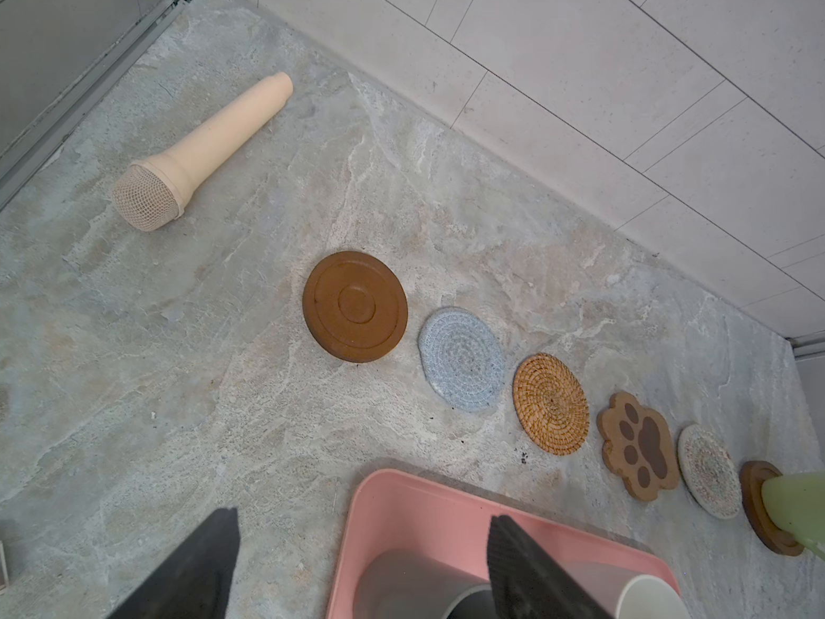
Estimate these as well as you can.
Prompt: Give the two-axis move, ignoring depth, that centers the gripper on the beige toy microphone at x=157, y=184.
Response: Left by 168 mm, up by 49 mm

Prompt: How far does the TCP still need to travel forward to reach the level of the beige toy microphone at x=157, y=184?
Response: About 236 mm

